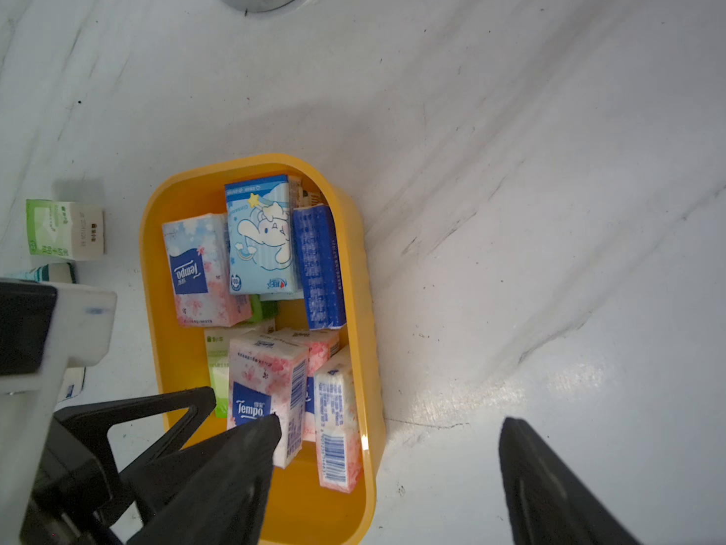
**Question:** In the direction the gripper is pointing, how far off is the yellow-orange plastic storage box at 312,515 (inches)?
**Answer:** 2.8 in.

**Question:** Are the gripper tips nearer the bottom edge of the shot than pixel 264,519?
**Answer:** No.

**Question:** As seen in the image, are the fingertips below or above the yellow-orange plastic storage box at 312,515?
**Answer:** Above.

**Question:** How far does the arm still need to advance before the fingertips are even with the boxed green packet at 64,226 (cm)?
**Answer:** 22.5 cm.

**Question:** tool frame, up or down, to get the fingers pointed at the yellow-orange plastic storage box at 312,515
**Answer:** Down.

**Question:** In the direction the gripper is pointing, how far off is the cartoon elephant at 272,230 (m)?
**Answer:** 0.133 m.

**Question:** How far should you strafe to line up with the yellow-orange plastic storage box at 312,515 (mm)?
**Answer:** Left 55 mm.

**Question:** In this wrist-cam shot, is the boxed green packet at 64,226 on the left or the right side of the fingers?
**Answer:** Left.

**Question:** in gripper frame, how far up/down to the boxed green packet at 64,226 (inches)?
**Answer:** Down 1.4 in.

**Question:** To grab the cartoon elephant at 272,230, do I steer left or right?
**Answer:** Left.

